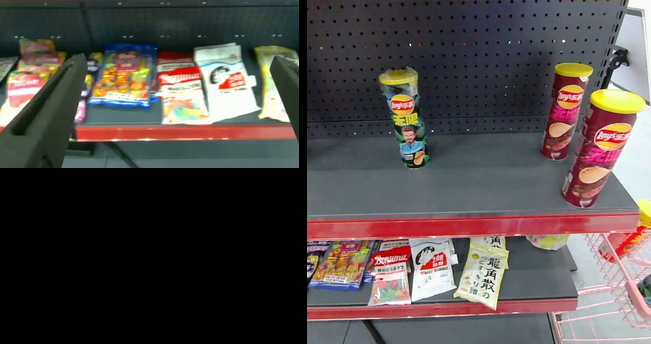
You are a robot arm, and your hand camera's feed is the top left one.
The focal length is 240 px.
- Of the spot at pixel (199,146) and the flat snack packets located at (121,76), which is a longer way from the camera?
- The spot at pixel (199,146), I'd say.
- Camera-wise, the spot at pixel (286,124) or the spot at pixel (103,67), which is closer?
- The spot at pixel (286,124) is the nearer one.
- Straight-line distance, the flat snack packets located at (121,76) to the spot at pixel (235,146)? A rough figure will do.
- It's about 59 cm.
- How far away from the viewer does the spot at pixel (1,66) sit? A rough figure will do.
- 78 cm.
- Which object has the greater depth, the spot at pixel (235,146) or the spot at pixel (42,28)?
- the spot at pixel (235,146)
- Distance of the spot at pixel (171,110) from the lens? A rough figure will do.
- It's roughly 63 cm from the lens.
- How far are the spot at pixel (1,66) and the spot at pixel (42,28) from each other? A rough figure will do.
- Looks like 18 cm.
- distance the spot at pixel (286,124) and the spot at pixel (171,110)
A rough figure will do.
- 29 cm or so.
